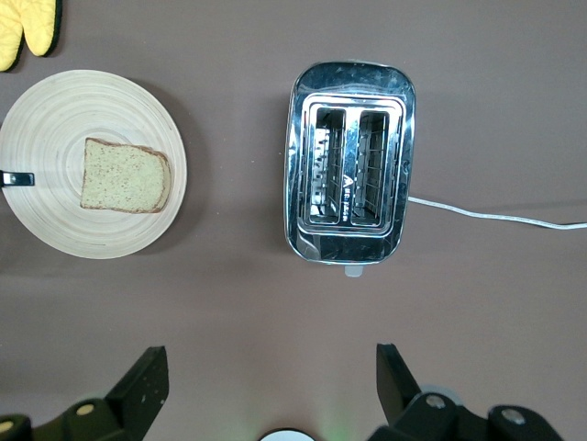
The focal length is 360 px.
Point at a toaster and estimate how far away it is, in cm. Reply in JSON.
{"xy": [349, 147], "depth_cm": 43.0}
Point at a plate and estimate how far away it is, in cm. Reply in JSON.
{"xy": [74, 106], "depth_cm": 56.9}
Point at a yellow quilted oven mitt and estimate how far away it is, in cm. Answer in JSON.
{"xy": [33, 17], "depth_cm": 55.4}
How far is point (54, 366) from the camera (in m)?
0.682
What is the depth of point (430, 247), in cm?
63.5
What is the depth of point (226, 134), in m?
0.604
